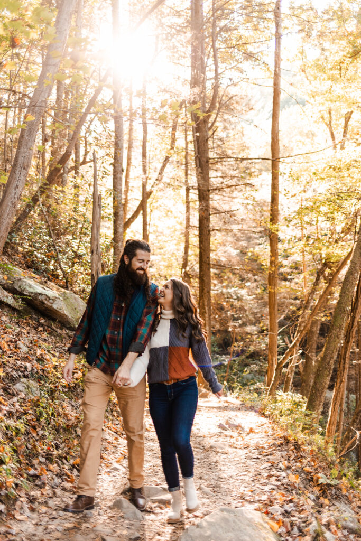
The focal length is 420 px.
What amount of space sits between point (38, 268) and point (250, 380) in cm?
1549

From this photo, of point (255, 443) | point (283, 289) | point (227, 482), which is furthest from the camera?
point (283, 289)

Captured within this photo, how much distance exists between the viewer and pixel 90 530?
3174mm

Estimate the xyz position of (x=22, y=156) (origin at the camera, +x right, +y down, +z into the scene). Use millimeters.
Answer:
(-2117, -1525, 5629)

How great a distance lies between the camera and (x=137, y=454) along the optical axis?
3719 mm

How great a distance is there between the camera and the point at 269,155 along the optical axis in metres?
35.2

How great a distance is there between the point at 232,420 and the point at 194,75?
8534 millimetres

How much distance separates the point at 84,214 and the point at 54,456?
727 cm

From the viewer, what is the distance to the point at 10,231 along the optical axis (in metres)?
8.98

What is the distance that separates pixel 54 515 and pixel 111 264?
22.9 feet

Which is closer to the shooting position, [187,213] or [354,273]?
[354,273]

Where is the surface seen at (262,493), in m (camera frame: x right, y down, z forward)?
(0.84, 2.28, 4.29)

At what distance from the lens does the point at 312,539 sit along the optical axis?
3453 mm

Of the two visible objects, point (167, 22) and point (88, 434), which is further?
point (167, 22)

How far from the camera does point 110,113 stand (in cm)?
514

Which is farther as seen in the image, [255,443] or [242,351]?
[242,351]

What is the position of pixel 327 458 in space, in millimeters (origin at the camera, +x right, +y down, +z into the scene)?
(2024, 2588, 5789)

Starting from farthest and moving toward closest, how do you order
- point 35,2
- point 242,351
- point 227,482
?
point 242,351 > point 35,2 > point 227,482

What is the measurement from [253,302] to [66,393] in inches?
643

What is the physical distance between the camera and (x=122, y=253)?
12.2 ft

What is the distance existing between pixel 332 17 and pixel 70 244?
8.98 metres

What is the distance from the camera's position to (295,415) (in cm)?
785

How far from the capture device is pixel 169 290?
12.0 ft
